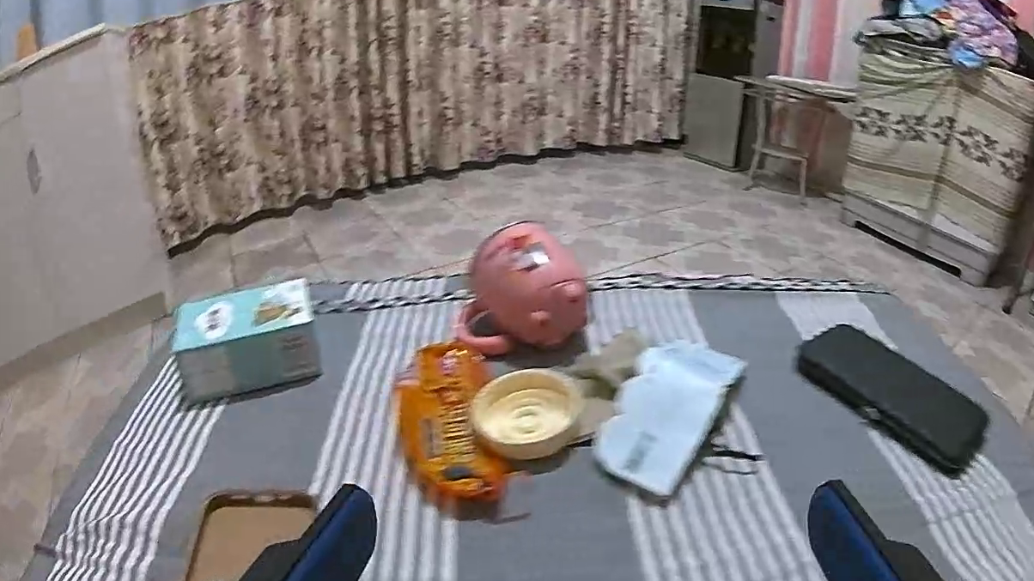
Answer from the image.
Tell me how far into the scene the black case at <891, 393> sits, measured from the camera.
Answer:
The depth is 13 inches.
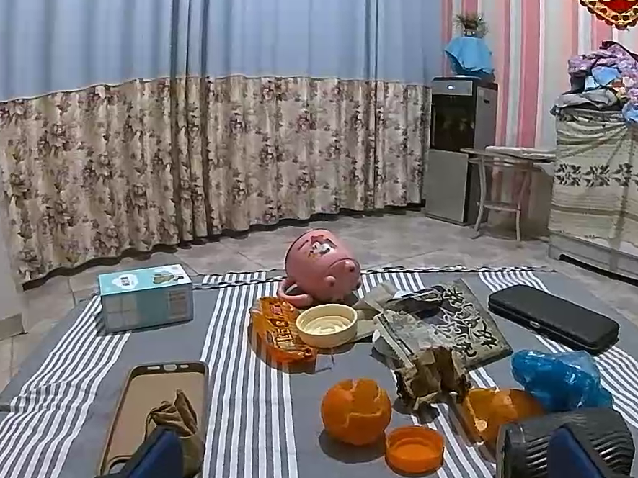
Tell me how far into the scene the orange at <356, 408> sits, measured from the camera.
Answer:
The depth is 12 inches.
